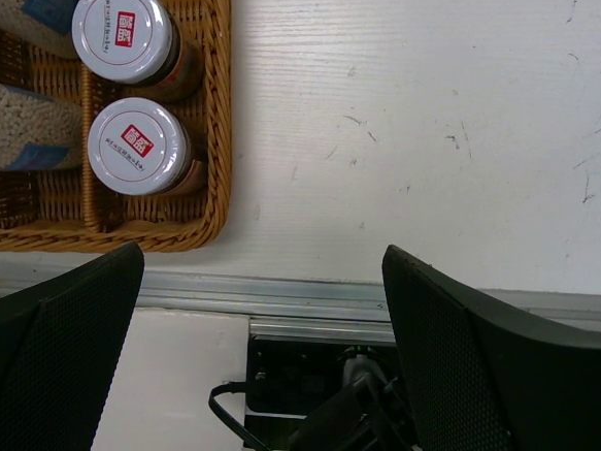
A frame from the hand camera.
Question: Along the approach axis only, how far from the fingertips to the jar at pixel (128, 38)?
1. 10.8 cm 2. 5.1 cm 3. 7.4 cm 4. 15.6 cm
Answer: 4

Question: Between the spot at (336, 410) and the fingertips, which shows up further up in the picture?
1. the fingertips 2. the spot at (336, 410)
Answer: 1

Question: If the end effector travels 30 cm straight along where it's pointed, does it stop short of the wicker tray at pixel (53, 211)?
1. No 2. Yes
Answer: 1

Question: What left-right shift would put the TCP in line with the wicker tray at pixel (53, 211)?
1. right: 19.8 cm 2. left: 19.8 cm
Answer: 2

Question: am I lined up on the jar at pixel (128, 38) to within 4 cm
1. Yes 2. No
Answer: 2

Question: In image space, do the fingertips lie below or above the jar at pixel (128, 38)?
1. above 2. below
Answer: 2

